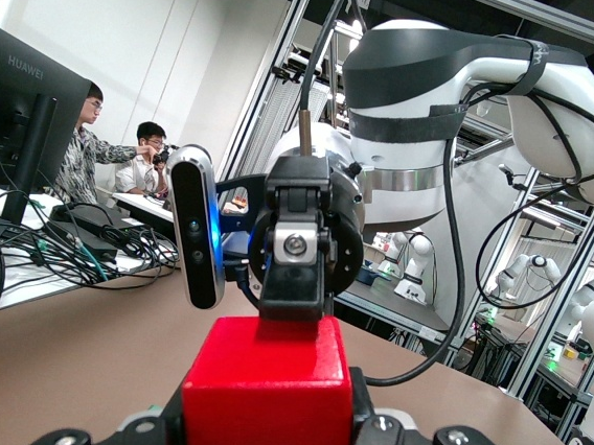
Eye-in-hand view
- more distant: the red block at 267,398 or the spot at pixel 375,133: the spot at pixel 375,133
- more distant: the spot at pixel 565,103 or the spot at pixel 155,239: the spot at pixel 155,239
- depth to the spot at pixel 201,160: 234mm
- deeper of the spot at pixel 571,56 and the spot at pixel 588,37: the spot at pixel 588,37
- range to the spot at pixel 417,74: 335mm
